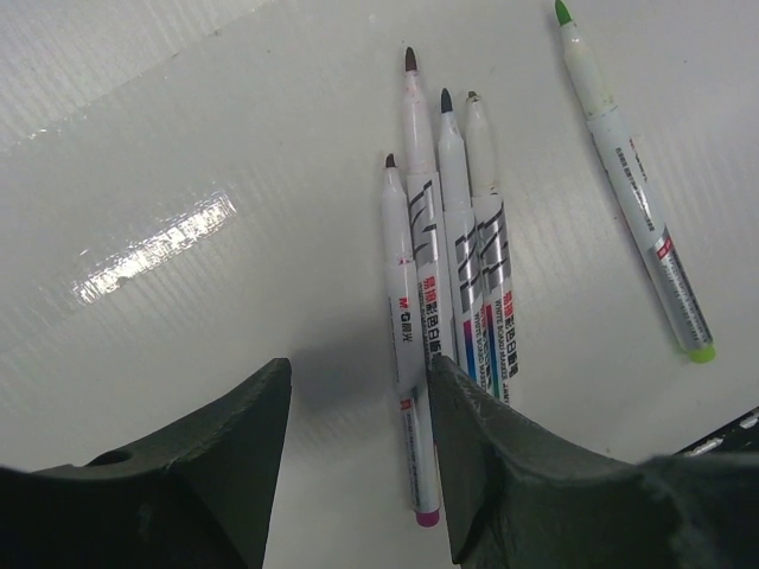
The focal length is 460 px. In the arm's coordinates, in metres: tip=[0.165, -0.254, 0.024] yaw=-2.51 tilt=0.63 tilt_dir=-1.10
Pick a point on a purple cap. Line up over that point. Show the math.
Purple cap: at (428, 520)
Going straight down, the gripper lands at: (357, 356)
Offset right in the picture ≈ 0.026 m
Offset up in the picture ≈ -0.063 m
Picture right, in the arm's axes = (cos(yaw), sin(yaw)) = (cos(-2.51), sin(-2.51)) = (-0.807, -0.590)
Picture up, in the arm's axes = (-sin(yaw), cos(yaw)) = (0.590, -0.807)
Move = offset right · picture right + offset up · picture up = 0.026 · (-0.807, -0.590) + (-0.063) · (0.590, -0.807) = (-0.058, 0.036) m
Target = tip + move = (0.165, -0.254) + (-0.058, 0.036) = (0.107, -0.218) m
Distance to move = √((-0.058)² + 0.036²) = 0.068 m
Already lined up (within 0.02 m)? 0.068 ≥ 0.02, so no
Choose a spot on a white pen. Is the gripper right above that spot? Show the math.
White pen: at (483, 174)
Going straight down, the gripper lands at: (357, 356)
Offset right in the picture ≈ 0.038 m
Offset up in the picture ≈ 0.060 m
Picture right, in the arm's axes = (cos(yaw), sin(yaw)) = (cos(-2.51), sin(-2.51)) = (-0.807, -0.590)
Picture up, in the arm's axes = (-sin(yaw), cos(yaw)) = (0.590, -0.807)
Move = offset right · picture right + offset up · picture up = 0.038 · (-0.807, -0.590) + 0.060 · (0.590, -0.807) = (0.005, -0.071) m
Target = tip + move = (0.165, -0.254) + (0.005, -0.071) = (0.170, -0.325) m
Distance to move = √(0.005² + (-0.071)²) = 0.071 m
Lined up (within 0.02 m)? 0.071 ≥ 0.02, so no
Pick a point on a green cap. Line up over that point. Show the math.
Green cap: at (700, 356)
Going straight down, the gripper lands at: (357, 356)
Offset right in the picture ≈ 0.125 m
Offset up in the picture ≈ -0.004 m
Picture right, in the arm's axes = (cos(yaw), sin(yaw)) = (cos(-2.51), sin(-2.51)) = (-0.807, -0.590)
Picture up, in the arm's axes = (-sin(yaw), cos(yaw)) = (0.590, -0.807)
Move = offset right · picture right + offset up · picture up = 0.125 · (-0.807, -0.590) + (-0.004) · (0.590, -0.807) = (-0.103, -0.071) m
Target = tip + move = (0.165, -0.254) + (-0.103, -0.071) = (0.062, -0.325) m
Distance to move = √((-0.103)² + (-0.071)²) = 0.125 m
Already lined up (within 0.02 m)? 0.125 ≥ 0.02, so no
